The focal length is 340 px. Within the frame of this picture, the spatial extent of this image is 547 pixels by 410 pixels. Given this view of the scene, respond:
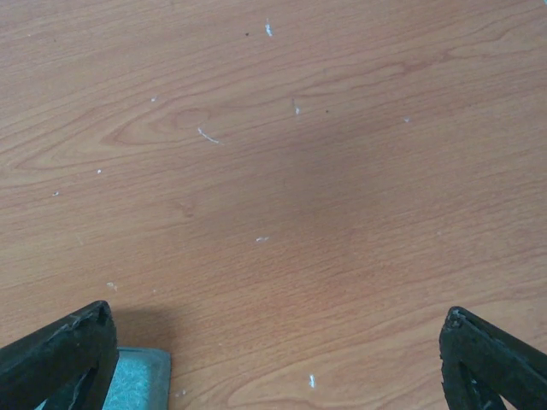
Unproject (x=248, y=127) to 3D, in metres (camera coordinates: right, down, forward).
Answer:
(-0.018, -0.055, 0.245)

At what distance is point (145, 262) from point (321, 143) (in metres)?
0.145

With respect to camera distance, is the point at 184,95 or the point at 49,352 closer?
the point at 49,352

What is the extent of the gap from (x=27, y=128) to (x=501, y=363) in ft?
1.071

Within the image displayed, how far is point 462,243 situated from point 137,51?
0.286 meters

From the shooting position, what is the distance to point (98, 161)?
249 millimetres

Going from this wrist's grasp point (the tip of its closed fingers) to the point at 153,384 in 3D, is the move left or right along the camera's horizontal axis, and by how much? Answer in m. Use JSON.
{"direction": "left", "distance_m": 0.064}

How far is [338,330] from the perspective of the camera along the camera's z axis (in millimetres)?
197

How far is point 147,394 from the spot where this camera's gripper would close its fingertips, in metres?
0.116

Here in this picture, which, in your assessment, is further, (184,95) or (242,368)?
(184,95)

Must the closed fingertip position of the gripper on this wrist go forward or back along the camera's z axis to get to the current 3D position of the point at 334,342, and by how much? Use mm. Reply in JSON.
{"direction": "forward", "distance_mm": 100}

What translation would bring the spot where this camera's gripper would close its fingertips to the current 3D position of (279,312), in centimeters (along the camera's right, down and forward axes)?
(0.3, 3.4, 10.8)

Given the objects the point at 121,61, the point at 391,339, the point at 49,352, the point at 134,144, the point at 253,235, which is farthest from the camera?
the point at 121,61

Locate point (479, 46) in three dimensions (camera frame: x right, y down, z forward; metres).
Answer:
(0.154, -0.117, 0.247)

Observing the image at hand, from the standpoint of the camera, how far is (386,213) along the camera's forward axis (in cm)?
21.6

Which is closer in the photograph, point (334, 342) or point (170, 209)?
point (334, 342)

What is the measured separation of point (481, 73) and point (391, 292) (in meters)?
0.173

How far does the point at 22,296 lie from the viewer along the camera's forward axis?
0.730 ft

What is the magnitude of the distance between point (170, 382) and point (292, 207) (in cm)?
13.0

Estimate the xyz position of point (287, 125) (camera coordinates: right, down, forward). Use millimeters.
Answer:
(10, -57, 243)

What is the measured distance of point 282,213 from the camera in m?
0.222

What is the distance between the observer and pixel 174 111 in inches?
10.07

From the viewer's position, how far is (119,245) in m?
0.227

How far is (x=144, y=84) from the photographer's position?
0.267 metres

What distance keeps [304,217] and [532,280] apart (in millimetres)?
139

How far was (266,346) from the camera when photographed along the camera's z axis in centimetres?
19.8

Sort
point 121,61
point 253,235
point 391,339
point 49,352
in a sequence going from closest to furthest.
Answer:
1. point 49,352
2. point 391,339
3. point 253,235
4. point 121,61
